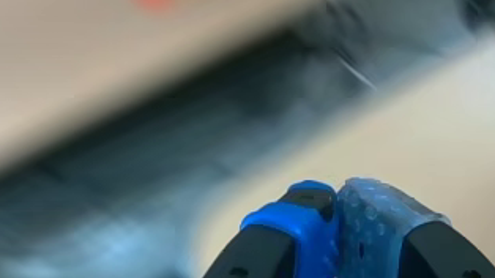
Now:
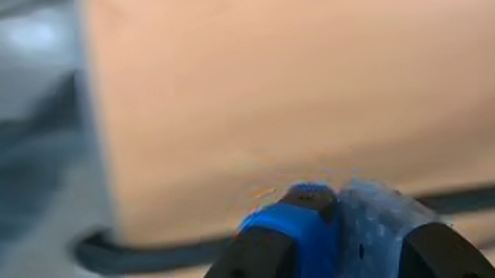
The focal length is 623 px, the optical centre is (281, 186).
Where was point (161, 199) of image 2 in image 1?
out of view
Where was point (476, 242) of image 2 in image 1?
out of view
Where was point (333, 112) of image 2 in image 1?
out of view
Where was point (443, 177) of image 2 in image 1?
out of view
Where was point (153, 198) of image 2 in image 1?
out of view
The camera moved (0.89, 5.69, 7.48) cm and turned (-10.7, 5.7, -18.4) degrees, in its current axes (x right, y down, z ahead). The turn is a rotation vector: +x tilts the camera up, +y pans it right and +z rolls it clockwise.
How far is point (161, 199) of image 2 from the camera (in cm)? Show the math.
Match in image 1: out of view, so can't triangulate
Depth ≈ 34.3 cm
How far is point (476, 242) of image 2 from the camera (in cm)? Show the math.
Match in image 1: out of view, so can't triangulate
Depth ≈ 34.6 cm
